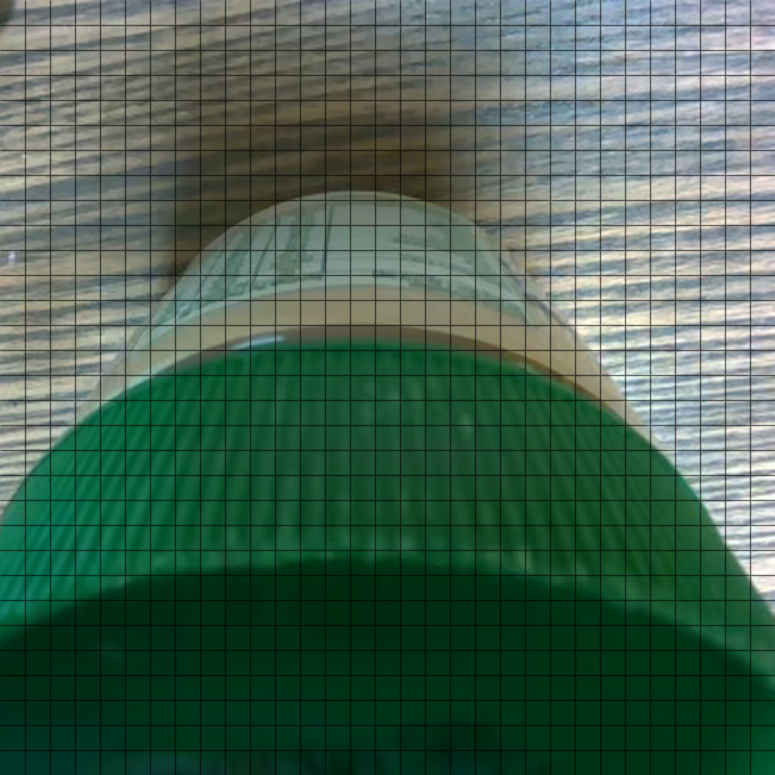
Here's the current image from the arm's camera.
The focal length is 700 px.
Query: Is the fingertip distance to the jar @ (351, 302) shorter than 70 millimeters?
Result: Yes
